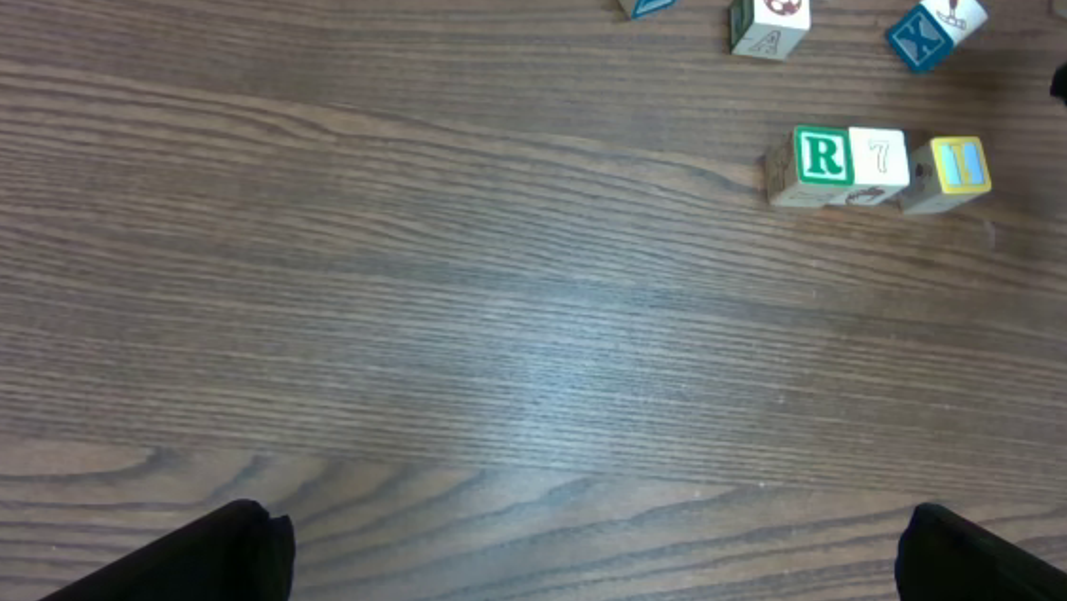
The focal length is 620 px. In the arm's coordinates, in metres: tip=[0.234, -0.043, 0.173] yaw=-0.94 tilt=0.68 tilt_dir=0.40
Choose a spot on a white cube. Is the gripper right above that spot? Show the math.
White cube: at (770, 8)
Going straight down, the gripper lands at: (494, 480)
Gap right in the picture ≈ 0.127 m
Gap up in the picture ≈ 0.229 m
Picture right, in the arm's axes = (cos(yaw), sin(yaw)) = (cos(-0.94), sin(-0.94)) = (0.590, -0.808)
Picture up, in the arm's axes = (-sin(yaw), cos(yaw)) = (0.808, 0.590)
Move = gap right * picture right + gap up * picture up = 0.127 * (0.590, -0.808) + 0.229 * (0.808, 0.590) = (0.260, 0.032) m
New position = tip + move = (0.234, -0.043) + (0.260, 0.032) = (0.494, -0.011) m
Distance to move = sqrt(0.260^2 + 0.032^2) = 0.262 m
Lined up (within 0.02 m)? 0.262 >= 0.02, so no
